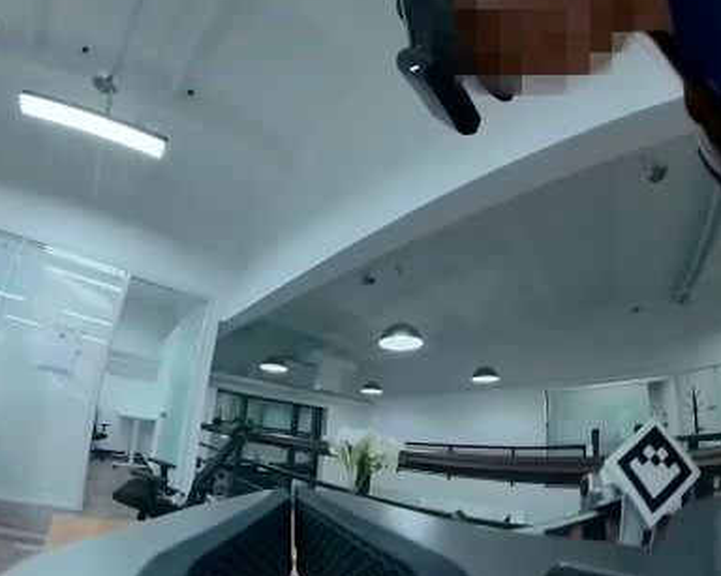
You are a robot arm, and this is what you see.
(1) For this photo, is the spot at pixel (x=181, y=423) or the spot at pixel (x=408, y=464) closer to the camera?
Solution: The spot at pixel (x=408, y=464).
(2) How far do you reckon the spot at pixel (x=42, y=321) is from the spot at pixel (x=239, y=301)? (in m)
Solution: About 1.97 meters.
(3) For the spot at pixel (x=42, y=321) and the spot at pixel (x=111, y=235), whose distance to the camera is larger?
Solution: The spot at pixel (x=111, y=235).
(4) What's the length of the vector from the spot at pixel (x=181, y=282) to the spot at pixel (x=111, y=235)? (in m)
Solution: About 0.93 meters.
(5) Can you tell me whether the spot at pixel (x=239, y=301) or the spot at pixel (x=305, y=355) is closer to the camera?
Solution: The spot at pixel (x=239, y=301).
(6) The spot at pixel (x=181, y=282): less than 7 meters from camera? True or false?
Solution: True.
